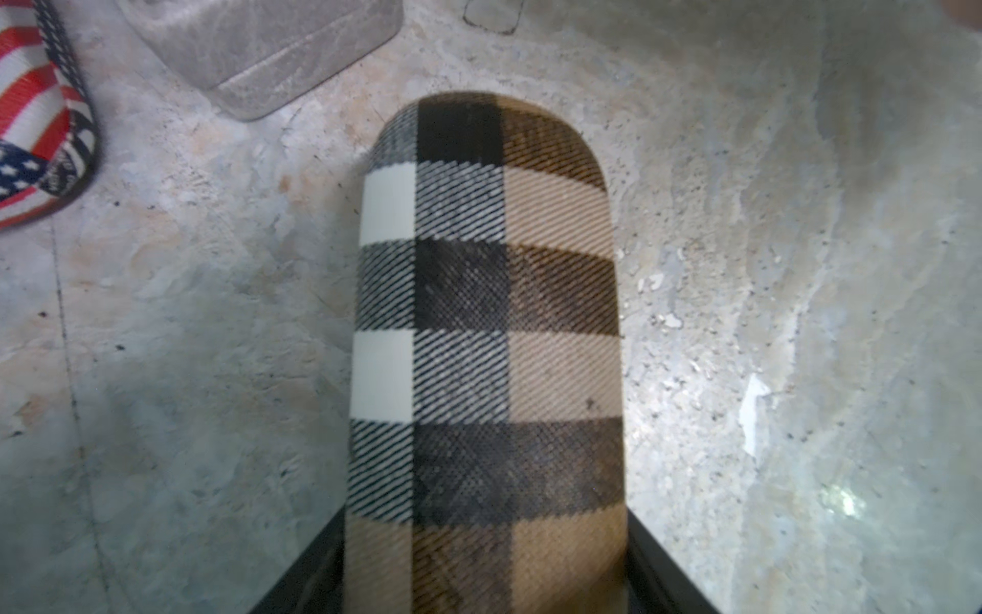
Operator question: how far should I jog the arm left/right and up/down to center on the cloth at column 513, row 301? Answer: Right by 0.2 inches and up by 2.3 inches.
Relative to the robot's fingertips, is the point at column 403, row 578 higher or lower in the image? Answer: Lower.
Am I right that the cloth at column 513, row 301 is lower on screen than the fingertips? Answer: No.
